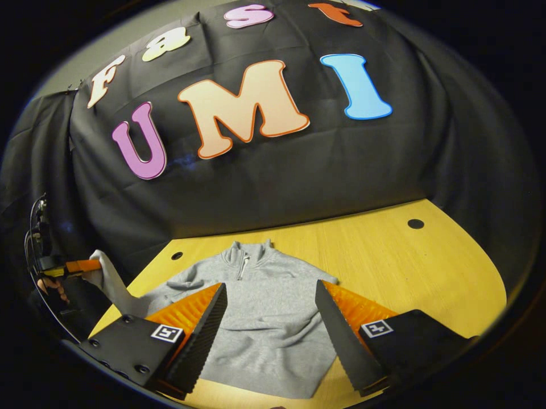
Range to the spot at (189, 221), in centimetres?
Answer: About 66.9 centimetres from the camera.
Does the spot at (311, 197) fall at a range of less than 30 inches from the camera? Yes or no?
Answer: yes
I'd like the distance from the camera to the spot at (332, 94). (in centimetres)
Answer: It's roughly 44.8 centimetres from the lens.
